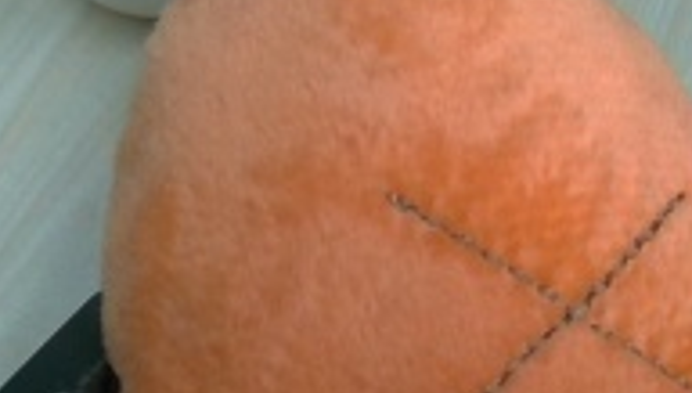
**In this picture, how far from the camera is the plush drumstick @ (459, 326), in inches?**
2.5

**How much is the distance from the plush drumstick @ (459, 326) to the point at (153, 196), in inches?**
1.2

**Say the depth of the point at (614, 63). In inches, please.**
2.9

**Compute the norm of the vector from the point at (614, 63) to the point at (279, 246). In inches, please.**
1.4

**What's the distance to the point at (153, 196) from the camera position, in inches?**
2.9

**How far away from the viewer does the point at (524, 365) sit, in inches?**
2.5

